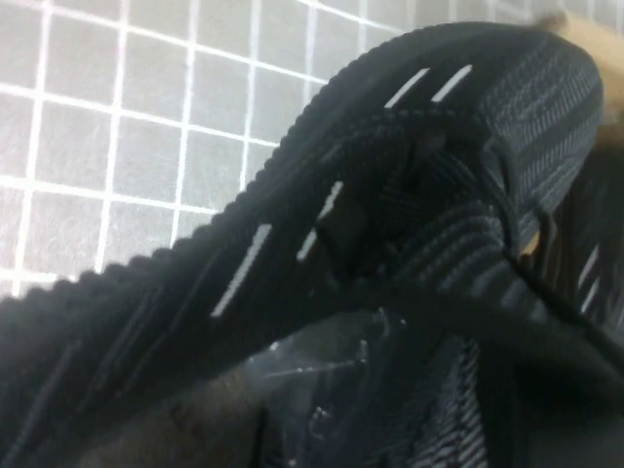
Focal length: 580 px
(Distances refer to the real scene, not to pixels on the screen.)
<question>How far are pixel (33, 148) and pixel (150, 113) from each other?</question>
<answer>0.066 m</answer>
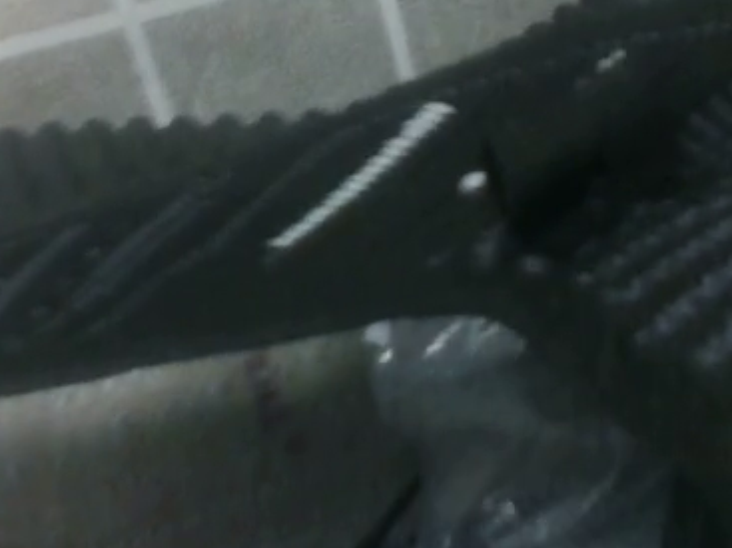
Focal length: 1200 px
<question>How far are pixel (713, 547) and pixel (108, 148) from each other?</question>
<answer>0.111 m</answer>
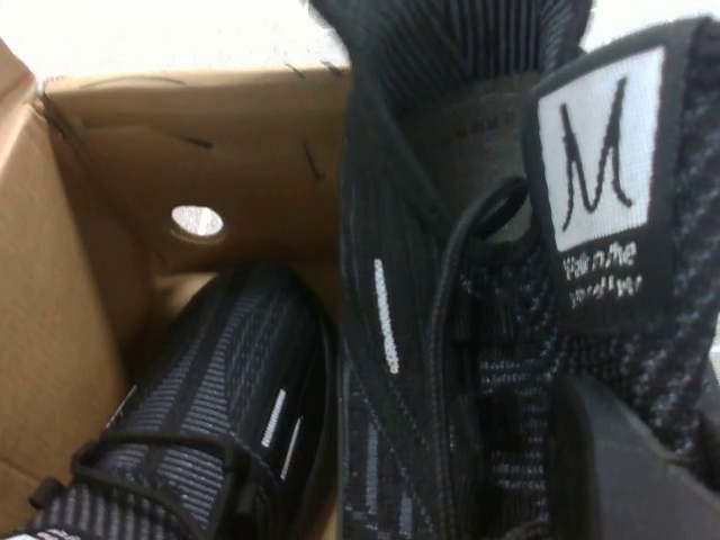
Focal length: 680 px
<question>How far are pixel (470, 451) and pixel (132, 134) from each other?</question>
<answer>0.192 m</answer>
